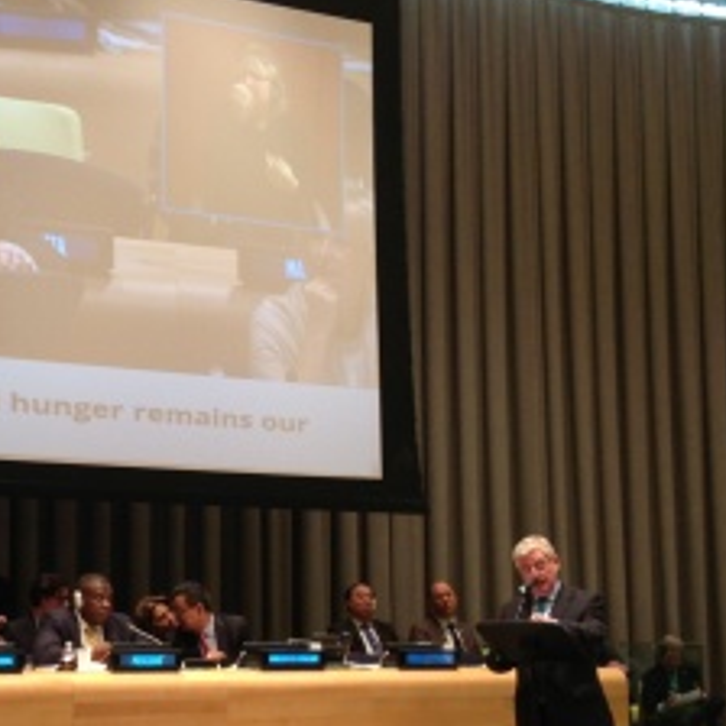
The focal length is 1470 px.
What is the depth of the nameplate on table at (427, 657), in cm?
585.5
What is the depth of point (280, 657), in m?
5.652
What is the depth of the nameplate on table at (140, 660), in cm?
539.5
